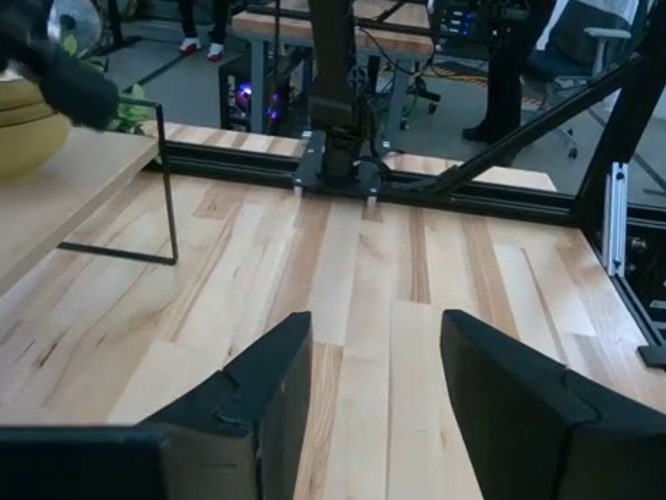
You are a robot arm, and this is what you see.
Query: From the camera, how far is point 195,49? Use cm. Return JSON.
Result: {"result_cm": 427.6}
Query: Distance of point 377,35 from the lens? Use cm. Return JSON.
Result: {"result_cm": 173.7}
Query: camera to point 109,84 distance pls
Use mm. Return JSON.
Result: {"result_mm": 258}
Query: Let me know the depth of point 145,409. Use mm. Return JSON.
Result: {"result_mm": 382}
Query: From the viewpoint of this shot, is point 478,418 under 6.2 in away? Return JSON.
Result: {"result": true}
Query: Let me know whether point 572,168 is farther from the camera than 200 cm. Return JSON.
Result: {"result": true}
